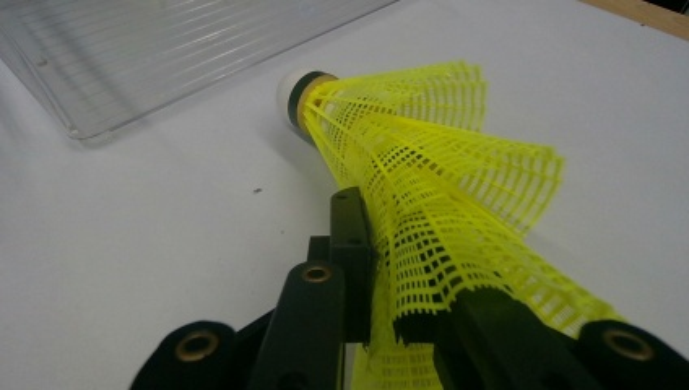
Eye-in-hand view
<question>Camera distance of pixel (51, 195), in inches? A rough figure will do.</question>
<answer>The camera is 5in from pixel (51, 195).</answer>
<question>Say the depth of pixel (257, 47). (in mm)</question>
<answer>Approximately 201mm.</answer>
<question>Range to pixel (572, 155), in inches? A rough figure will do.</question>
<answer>Close to 6in.</answer>
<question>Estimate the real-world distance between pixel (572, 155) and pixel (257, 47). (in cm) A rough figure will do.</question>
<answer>It's about 17cm.</answer>
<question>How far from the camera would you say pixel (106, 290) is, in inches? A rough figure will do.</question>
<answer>Maybe 5in.</answer>
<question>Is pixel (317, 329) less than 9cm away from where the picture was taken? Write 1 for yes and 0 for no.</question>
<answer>1</answer>
